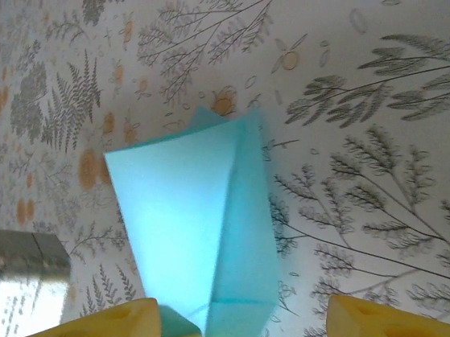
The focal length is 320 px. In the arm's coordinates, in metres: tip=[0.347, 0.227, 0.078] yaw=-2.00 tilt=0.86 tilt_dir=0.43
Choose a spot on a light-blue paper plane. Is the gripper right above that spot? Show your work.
Light-blue paper plane: at (191, 189)
Spot straight below the gripper: (336, 279)
Error right in the image: about -0.072 m
Error up in the image: about 0.044 m
Image right, in the arm's axes = (cos(yaw), sin(yaw)) = (cos(-2.00), sin(-2.00)) = (-0.416, -0.909)
Image up, in the arm's axes = (-sin(yaw), cos(yaw)) = (0.909, -0.416)
Move = error right * image right + error up * image up = -0.072 * (-0.416, -0.909) + 0.044 * (0.909, -0.416) = (0.070, 0.047) m
Target = tip + move = (0.347, 0.227) + (0.070, 0.047) = (0.417, 0.274) m
Length of the move = sqrt(0.070^2 + 0.047^2) = 0.084 m
Lined up (within 0.02 m)? 0.084 >= 0.02, so no
